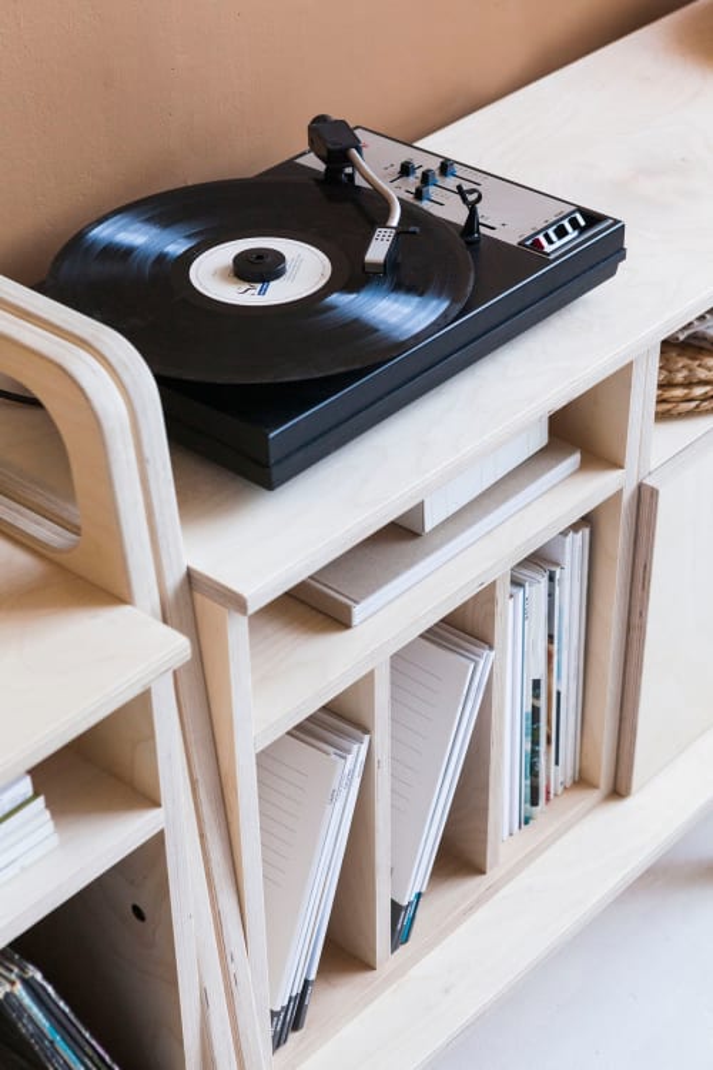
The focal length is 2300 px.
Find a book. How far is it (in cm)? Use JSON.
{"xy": [303, 851], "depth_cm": 175.9}
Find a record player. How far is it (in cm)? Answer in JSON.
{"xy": [325, 291], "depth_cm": 163.6}
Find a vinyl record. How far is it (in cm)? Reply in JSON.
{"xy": [271, 288], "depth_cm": 164.3}
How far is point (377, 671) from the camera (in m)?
1.703
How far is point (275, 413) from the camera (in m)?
1.549
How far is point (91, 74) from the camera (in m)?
1.779
